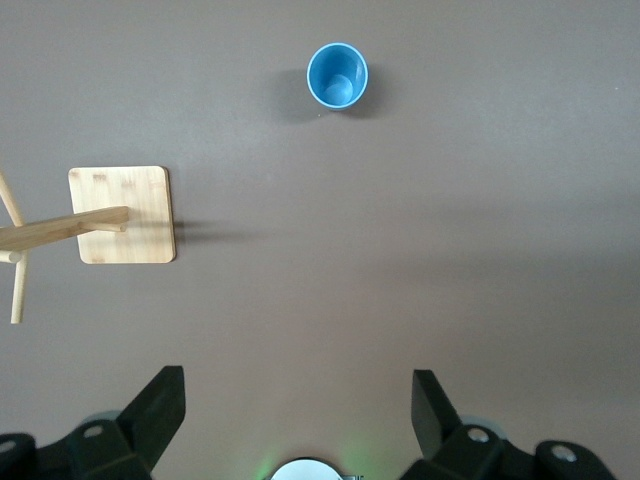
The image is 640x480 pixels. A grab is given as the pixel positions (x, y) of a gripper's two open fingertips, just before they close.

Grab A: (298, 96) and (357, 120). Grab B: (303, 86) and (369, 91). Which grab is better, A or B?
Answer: B

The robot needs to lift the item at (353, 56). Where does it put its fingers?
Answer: [[303, 77], [371, 79]]

